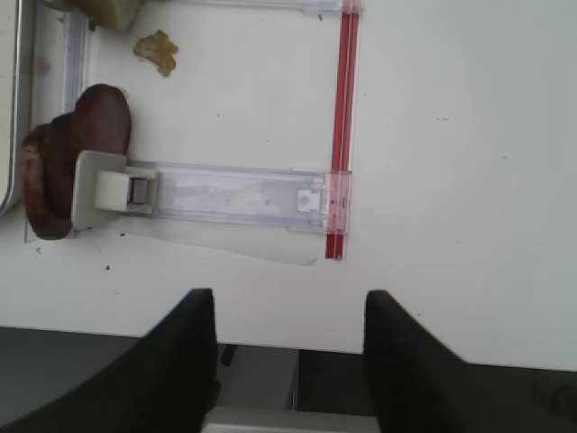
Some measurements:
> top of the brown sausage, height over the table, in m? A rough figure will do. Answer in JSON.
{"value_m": 0.06}
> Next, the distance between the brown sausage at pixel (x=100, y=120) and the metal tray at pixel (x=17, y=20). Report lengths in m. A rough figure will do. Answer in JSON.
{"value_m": 0.08}
